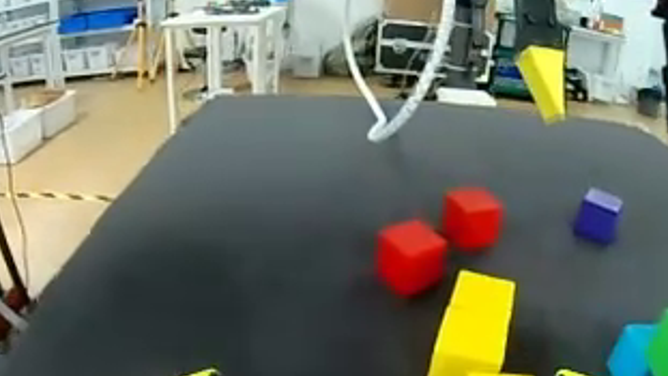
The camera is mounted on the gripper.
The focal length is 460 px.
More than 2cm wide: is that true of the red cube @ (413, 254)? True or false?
true
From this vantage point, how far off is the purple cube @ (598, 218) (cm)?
33.6cm
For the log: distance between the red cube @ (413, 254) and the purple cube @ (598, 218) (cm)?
17.2cm
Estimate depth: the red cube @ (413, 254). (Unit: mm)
251mm
